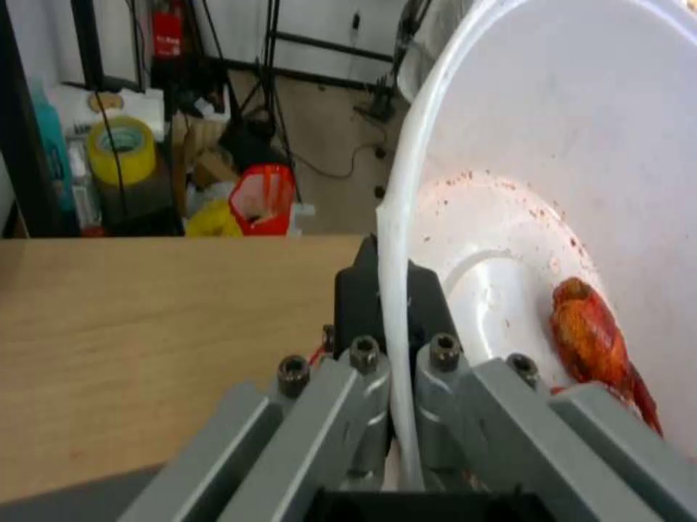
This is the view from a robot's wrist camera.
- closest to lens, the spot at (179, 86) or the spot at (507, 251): spot at (507, 251)
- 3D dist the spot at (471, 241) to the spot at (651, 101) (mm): 104
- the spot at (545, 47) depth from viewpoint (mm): 172
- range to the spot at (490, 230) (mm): 198
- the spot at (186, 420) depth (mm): 398
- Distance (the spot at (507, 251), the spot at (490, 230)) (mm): 13
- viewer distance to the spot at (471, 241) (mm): 194
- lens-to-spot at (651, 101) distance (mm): 180
